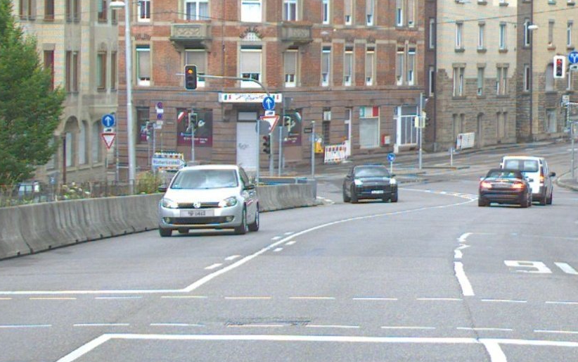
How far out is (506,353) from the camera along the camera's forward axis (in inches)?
789

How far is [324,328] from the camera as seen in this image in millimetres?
22896

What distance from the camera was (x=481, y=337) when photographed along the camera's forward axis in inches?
854

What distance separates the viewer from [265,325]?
75.6ft

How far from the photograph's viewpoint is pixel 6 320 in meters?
23.5

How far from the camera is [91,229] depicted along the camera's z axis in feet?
152
